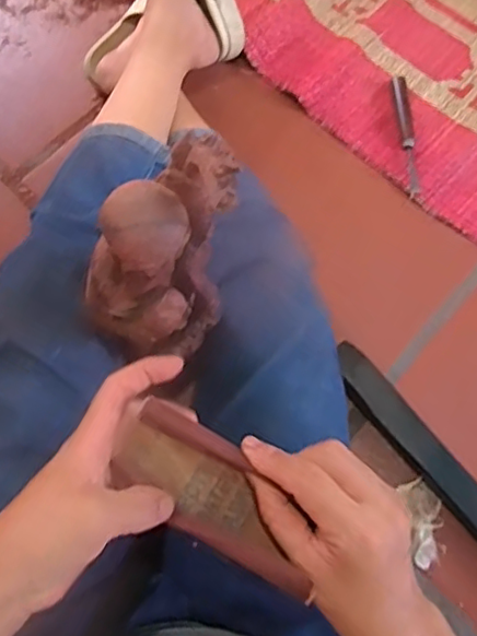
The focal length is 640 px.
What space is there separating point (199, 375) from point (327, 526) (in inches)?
8.21

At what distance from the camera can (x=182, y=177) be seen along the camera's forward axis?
0.399m

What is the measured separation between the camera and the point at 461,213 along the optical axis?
0.795 metres

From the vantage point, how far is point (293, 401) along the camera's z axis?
1.720 ft

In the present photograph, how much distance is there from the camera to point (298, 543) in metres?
0.377

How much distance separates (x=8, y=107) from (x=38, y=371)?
0.499 metres

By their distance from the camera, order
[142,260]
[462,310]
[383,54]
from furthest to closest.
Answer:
[383,54], [462,310], [142,260]

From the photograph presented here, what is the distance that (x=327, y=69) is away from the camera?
2.758 feet

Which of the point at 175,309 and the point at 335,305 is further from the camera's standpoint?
the point at 335,305

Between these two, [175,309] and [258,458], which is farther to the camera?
[175,309]

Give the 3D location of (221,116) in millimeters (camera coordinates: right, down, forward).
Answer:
(-22, -270, 813)

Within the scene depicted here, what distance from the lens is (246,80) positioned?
83.7 centimetres

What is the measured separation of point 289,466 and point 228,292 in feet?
0.702

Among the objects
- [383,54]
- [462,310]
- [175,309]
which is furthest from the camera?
[383,54]

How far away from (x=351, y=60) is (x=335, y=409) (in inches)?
21.10

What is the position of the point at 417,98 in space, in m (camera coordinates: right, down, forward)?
(0.247, -0.304, 0.837)

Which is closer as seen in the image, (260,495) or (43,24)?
(260,495)

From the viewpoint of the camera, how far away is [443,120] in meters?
0.831

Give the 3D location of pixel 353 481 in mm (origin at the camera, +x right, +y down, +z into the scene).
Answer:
(62, 84, 363)

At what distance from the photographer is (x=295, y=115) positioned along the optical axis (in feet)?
2.716

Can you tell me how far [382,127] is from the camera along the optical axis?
818 mm

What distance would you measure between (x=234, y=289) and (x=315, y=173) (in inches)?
12.58

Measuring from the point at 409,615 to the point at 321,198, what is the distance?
526 mm
